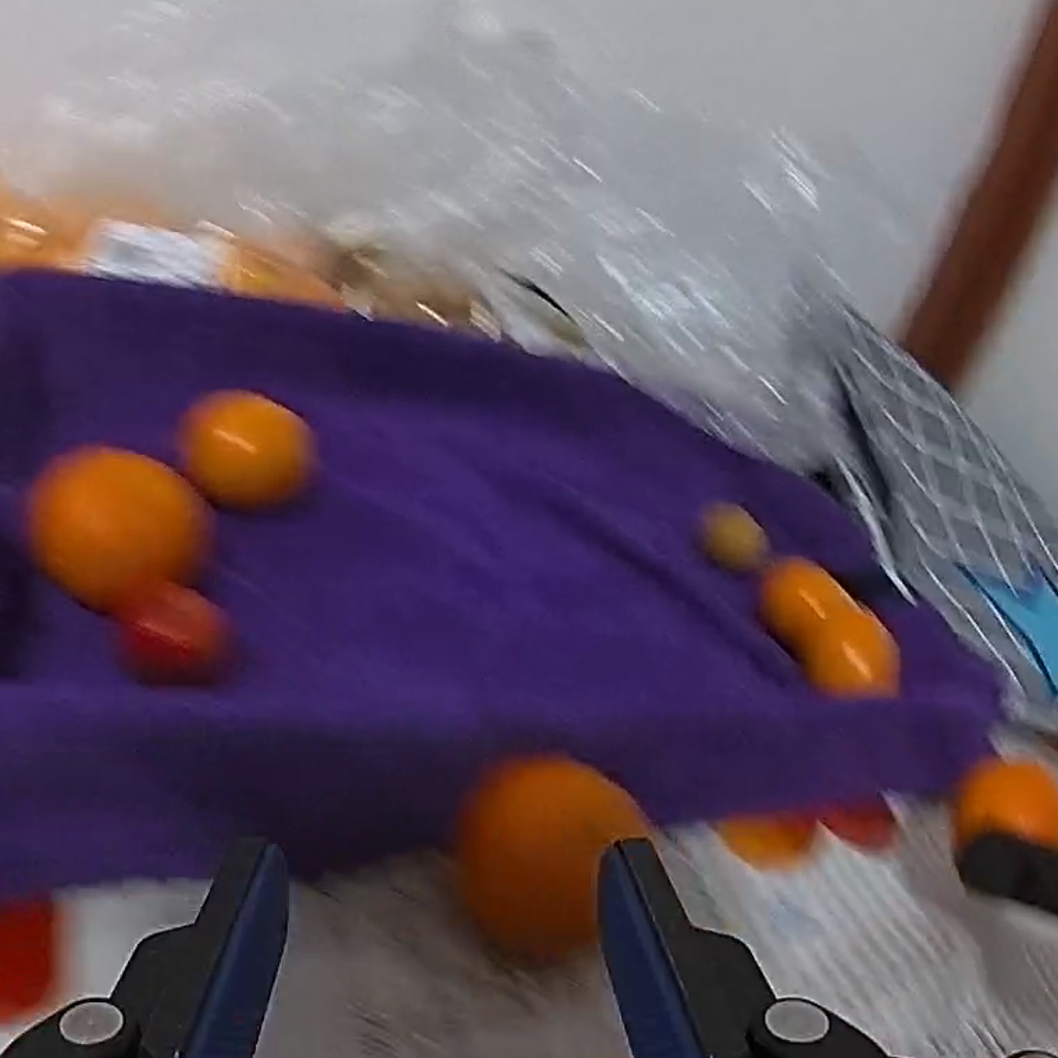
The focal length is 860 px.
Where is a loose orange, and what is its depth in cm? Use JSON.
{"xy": [541, 859], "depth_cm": 15.2}
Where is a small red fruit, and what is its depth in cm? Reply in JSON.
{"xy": [175, 630], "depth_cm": 17.5}
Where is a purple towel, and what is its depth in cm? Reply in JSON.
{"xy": [458, 581], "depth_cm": 25.6}
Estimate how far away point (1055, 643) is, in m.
0.384
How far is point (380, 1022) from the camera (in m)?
0.148
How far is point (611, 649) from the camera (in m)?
0.257
